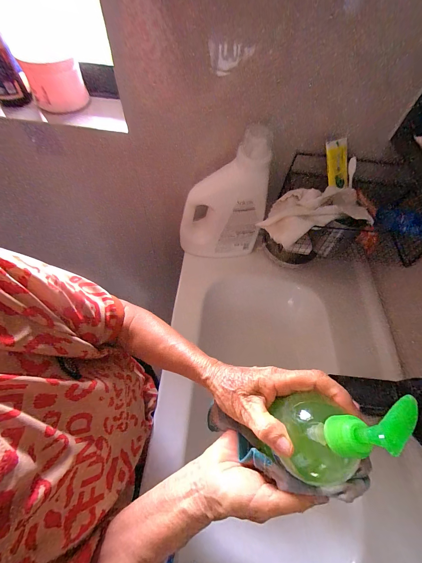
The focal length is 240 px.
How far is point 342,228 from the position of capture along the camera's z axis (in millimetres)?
435

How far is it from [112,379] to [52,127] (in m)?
0.500

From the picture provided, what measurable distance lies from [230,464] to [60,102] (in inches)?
25.84

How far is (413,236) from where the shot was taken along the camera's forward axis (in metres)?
0.426

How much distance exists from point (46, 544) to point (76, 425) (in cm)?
8.5

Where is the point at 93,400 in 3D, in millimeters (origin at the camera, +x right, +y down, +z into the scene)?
(-135, 136, 275)

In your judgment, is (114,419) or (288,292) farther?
(288,292)

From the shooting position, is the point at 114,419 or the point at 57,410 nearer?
the point at 57,410

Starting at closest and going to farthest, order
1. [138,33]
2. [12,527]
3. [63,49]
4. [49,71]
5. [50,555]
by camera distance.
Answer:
[12,527] < [50,555] < [138,33] < [49,71] < [63,49]

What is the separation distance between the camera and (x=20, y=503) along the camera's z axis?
176 mm

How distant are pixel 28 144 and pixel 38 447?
22.34 inches

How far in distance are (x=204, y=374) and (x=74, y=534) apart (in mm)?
180

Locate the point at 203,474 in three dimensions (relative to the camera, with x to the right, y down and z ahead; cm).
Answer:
(-0.8, 19.2, 23.9)

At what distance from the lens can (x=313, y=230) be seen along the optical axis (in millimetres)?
438

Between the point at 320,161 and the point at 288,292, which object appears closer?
the point at 320,161

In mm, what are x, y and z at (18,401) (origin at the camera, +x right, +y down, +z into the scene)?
(-161, 100, 200)

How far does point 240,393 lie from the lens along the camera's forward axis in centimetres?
24.1

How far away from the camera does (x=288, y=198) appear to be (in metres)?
0.462

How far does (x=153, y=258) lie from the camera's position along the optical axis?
640 mm

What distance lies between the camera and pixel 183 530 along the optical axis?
0.227 m

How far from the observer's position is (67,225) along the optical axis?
601mm

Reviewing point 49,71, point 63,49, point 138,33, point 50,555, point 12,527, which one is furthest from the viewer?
point 63,49

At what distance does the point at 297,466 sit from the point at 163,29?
466 mm
